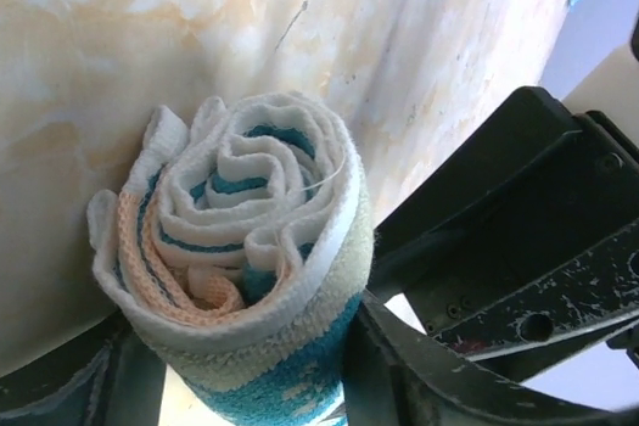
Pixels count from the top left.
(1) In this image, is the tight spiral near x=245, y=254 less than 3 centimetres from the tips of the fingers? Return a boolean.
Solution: false
